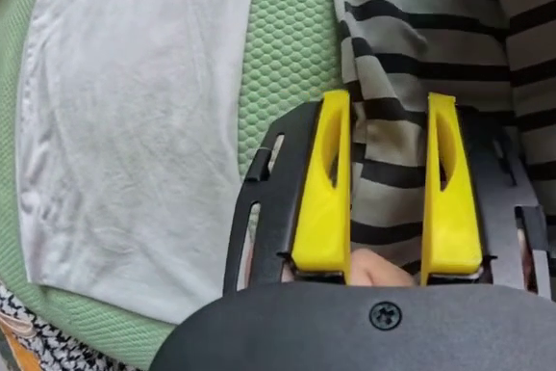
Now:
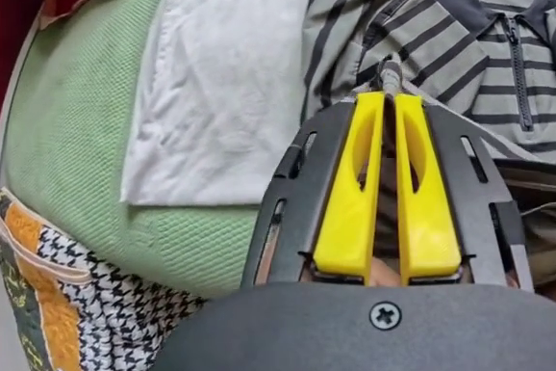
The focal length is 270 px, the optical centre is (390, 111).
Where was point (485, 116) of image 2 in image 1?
hidden
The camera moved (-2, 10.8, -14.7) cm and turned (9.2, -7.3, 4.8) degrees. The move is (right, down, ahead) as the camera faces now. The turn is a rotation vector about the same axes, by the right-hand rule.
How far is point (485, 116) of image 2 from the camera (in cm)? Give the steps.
Match in image 1: hidden, so can't triangulate
Depth by eye ≈ 32.4 cm
